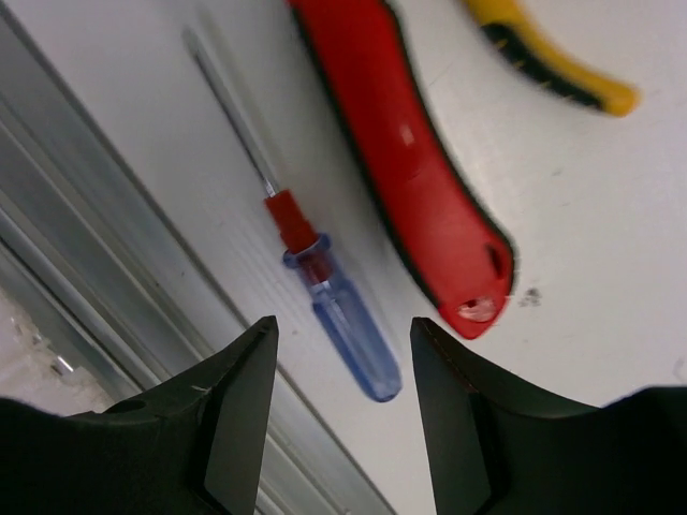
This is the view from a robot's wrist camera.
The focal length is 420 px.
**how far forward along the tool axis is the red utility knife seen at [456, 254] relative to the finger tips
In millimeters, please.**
About 21 mm.

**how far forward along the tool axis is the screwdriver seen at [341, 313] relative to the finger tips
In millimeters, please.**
About 16 mm.

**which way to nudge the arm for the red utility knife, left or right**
Right.

